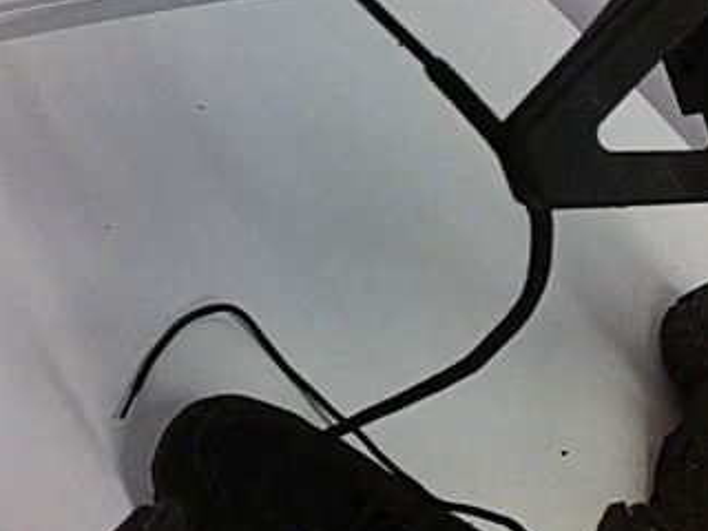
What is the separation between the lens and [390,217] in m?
0.505

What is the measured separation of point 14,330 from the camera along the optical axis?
1.187 feet

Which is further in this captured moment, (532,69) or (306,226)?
(532,69)

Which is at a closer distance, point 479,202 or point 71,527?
point 71,527

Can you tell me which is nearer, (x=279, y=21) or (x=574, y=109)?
(x=574, y=109)

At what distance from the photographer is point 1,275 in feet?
1.228

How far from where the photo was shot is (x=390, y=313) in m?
0.461

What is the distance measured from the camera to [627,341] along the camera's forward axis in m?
0.524

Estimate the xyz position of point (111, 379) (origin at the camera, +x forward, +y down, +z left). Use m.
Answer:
(0.370, 0.060, 0.123)

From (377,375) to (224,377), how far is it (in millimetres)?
90

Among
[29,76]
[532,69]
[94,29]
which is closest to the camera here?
[29,76]

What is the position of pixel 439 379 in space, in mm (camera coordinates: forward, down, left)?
(447, 69, -50)

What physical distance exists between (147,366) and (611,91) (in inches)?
12.15

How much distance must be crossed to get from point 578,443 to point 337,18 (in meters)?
0.389

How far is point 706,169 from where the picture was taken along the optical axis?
0.421 feet

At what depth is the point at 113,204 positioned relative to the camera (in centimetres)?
42.8

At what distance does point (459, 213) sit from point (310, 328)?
158 millimetres

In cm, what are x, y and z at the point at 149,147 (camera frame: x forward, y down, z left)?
(46.1, -7.3, 13.0)

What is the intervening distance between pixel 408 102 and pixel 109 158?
246mm

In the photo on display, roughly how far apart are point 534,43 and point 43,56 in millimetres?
472

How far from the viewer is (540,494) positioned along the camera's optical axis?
1.395 feet

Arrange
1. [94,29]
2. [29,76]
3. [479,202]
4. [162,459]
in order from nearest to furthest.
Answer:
[162,459] < [29,76] < [94,29] < [479,202]

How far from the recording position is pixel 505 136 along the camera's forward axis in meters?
0.127
